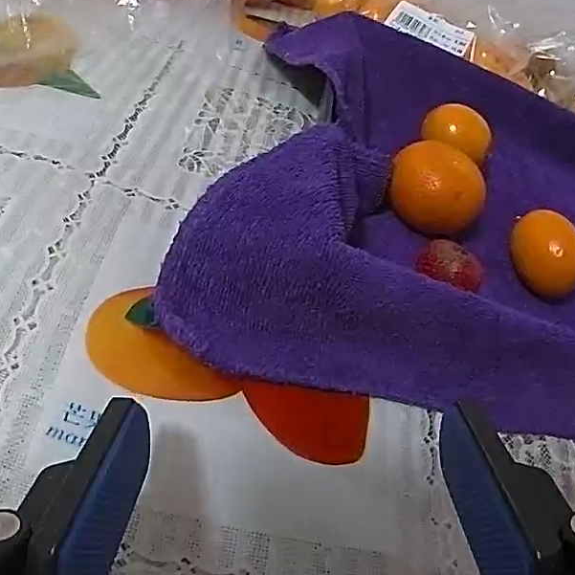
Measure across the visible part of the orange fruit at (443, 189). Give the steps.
Actual span ~ 3.9 cm
Endpoints: (390, 180), (485, 196)
Span in pixels = sqrt((485 - 390)**2 + (196 - 180)**2) = 96 px
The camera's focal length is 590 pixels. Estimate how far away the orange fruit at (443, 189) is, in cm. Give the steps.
Depth = focal length * actual span / span in pixels = 590 * 3.9 / 96 = 24.0 cm
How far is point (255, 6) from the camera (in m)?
0.372
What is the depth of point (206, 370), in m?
0.158
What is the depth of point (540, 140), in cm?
33.2
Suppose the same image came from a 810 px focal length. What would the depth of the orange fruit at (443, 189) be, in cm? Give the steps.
Depth = focal length * actual span / span in pixels = 810 * 3.9 / 96 = 32.9 cm
